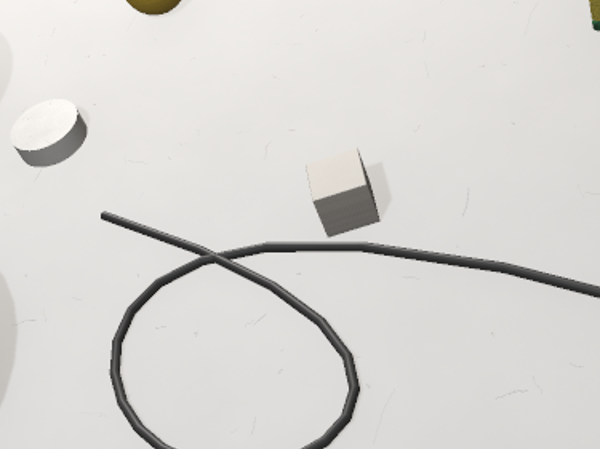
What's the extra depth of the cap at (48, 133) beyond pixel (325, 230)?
109 millimetres
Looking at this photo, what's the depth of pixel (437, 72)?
663 millimetres
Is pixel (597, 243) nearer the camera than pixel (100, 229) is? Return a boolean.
True
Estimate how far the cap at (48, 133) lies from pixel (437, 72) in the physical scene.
233 millimetres
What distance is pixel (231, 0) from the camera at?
770 millimetres
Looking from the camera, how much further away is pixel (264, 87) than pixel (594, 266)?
159 millimetres
